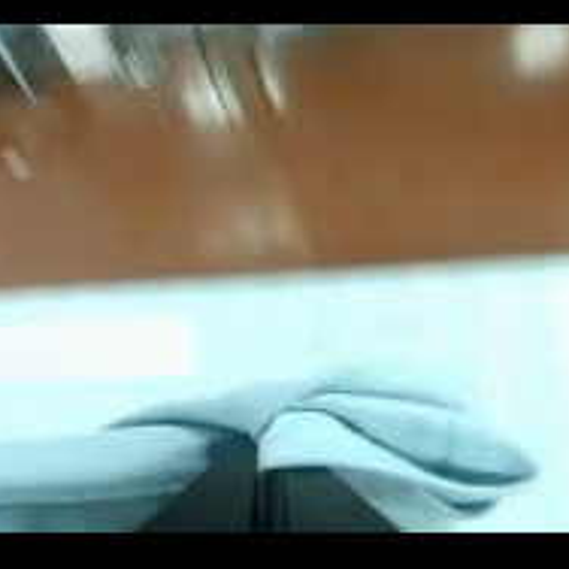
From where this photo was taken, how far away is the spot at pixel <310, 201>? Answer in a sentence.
The camera is separated from the spot at pixel <310, 201> by 80.5cm.

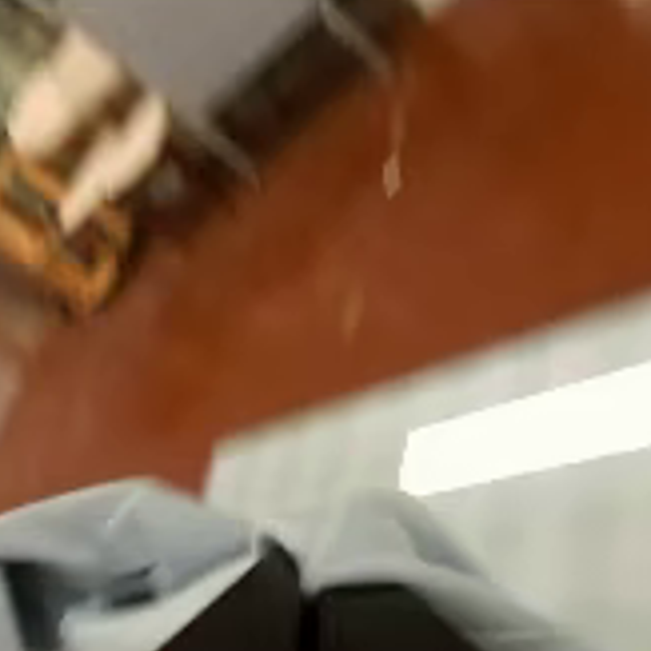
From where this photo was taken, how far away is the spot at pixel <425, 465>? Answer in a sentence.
The camera is separated from the spot at pixel <425, 465> by 73.9cm.

